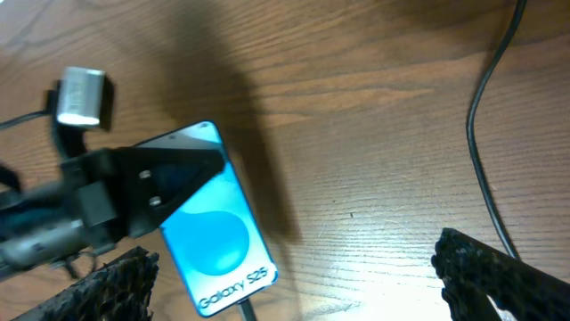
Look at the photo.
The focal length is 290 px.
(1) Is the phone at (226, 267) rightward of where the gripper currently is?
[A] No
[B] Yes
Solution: [A]
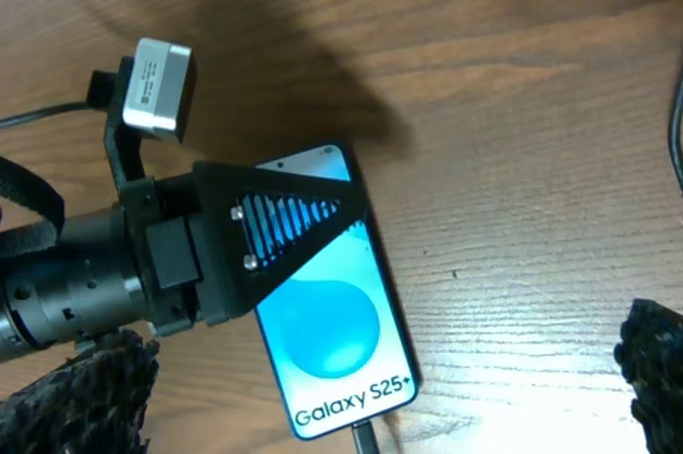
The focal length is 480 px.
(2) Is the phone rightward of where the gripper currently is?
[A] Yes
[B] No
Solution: [B]
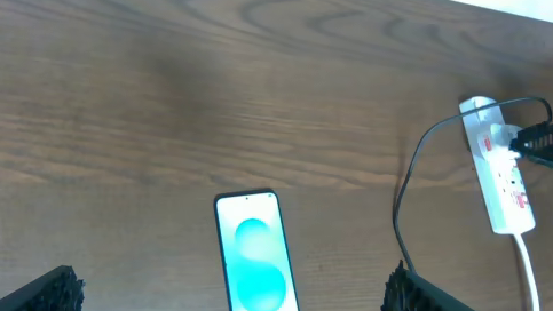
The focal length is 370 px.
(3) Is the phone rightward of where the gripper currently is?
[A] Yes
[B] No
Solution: [A]
